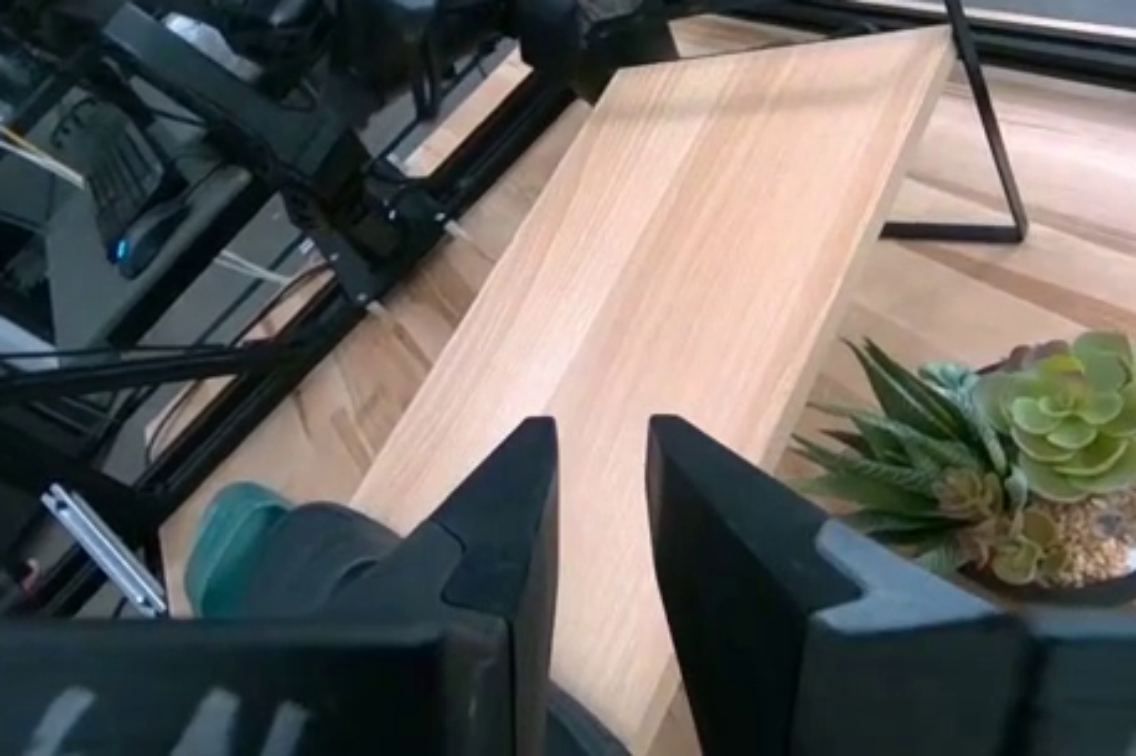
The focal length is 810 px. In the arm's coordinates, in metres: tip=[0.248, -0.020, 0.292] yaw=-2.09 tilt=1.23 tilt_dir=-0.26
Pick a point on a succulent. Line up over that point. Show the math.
Succulent: at (1077, 395)
Spot straight below the gripper: below the picture
Offset right in the picture ≈ 0.075 m
Offset up in the picture ≈ 0.129 m
Picture right, in the arm's axes = (cos(yaw), sin(yaw)) = (cos(-2.09), sin(-2.09)) = (-0.496, -0.868)
Picture up, in the arm's axes = (-sin(yaw), cos(yaw)) = (0.868, -0.496)
Move = offset right × picture right + offset up × picture up = 0.075 × (-0.496, -0.868) + 0.129 × (0.868, -0.496) = (0.075, -0.129) m
Target = tip + move = (0.248, -0.020) + (0.075, -0.129) = (0.323, -0.149) m
Distance to move = √(0.075² + (-0.129)²) = 0.149 m
Lined up before moving (within 0.02 m)? 0.149 ≥ 0.02, so no
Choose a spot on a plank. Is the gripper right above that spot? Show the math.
Plank: at (653, 308)
Spot straight below the gripper: below the picture
Offset right in the picture ≈ -0.059 m
Offset up in the picture ≈ 0.191 m
Picture right, in the arm's axes = (cos(yaw), sin(yaw)) = (cos(-2.09), sin(-2.09)) = (-0.496, -0.868)
Picture up, in the arm's axes = (-sin(yaw), cos(yaw)) = (0.868, -0.496)
Move = offset right × picture right + offset up × picture up = -0.059 × (-0.496, -0.868) + 0.191 × (0.868, -0.496) = (0.195, -0.044) m
Target = tip + move = (0.248, -0.020) + (0.195, -0.044) = (0.443, -0.064) m
Distance to move = √(0.195² + (-0.044)²) = 0.200 m
Lined up (within 0.02 m)? 0.200 ≥ 0.02, so no
